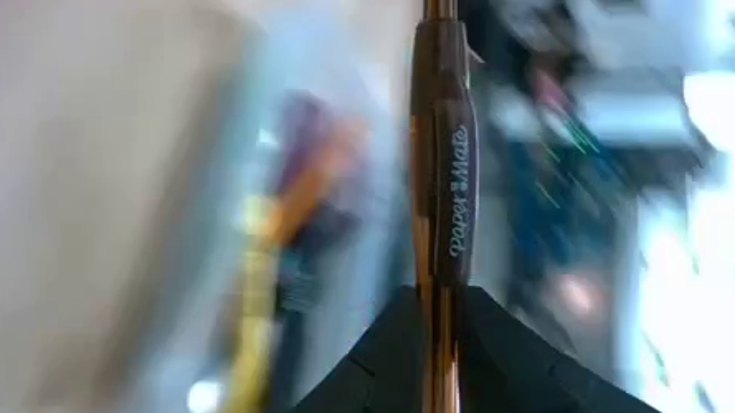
- How far back from the lens is the brown pen near (x=440, y=179) (centimetres)? Roughly is fine. Reply in plain English.
- Looking through the camera, the brown pen near (x=440, y=179) is about 10cm away.
- Tell me: the spot at (x=212, y=76) or the spot at (x=314, y=38), which is nearer the camera? Reply in plain English.
- Of the spot at (x=212, y=76) and the spot at (x=314, y=38), nearest the camera position is the spot at (x=212, y=76).
- The spot at (x=724, y=331) is it farther from camera than the spot at (x=71, y=270)? Answer yes or no.
- yes
- What's the z-distance of the spot at (x=251, y=390) from the camera (centimetres)? Roughly is fine. Reply in plain English.
- Along the camera's viewing axis, the spot at (x=251, y=390) is 22cm out.
- Between the spot at (x=362, y=167) and the spot at (x=367, y=403), which is nearer the lens? Reply in plain English.
- Comparing the spot at (x=367, y=403) and the spot at (x=362, y=167), the smaller distance from the camera belongs to the spot at (x=367, y=403).
- How far are the spot at (x=367, y=403) and the brown pen near (x=440, y=179) from each other (centimetres)? Roughly is fine. Reply in plain English.
- The vector from the spot at (x=367, y=403) to the brown pen near (x=440, y=179) has a length of 5cm.
